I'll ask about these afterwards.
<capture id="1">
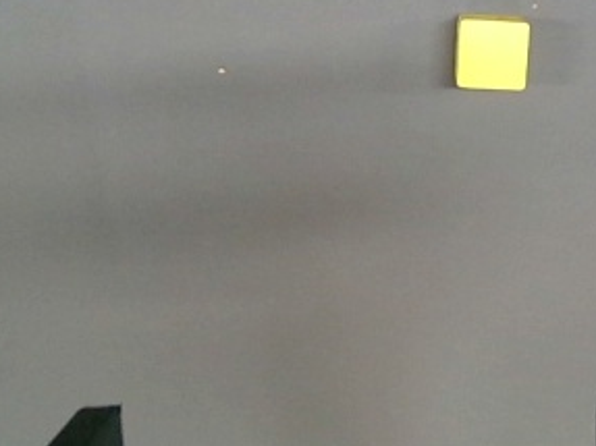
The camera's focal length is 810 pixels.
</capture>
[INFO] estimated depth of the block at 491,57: 556 millimeters
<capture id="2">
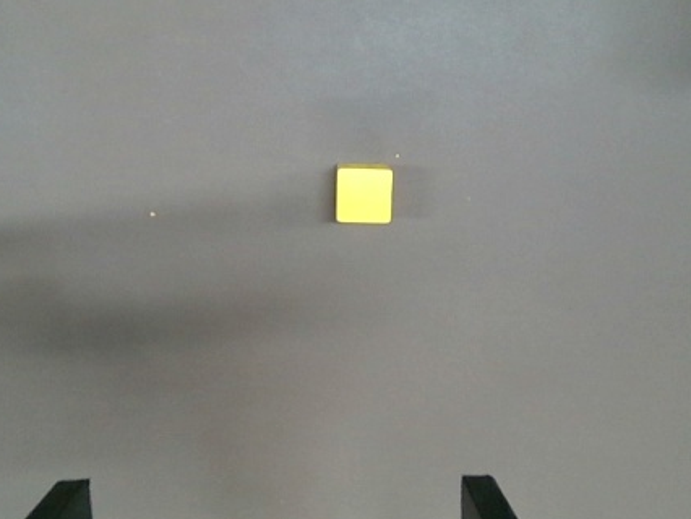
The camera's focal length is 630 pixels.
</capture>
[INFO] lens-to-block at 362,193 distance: 574 millimeters
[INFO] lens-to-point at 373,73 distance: 591 millimeters
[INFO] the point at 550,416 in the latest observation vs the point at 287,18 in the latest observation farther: The point at 550,416 in the latest observation
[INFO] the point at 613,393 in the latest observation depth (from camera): 677 millimeters
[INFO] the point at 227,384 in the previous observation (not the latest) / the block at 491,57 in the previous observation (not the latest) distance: 370 millimeters
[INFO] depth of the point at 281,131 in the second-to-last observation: 648 millimeters
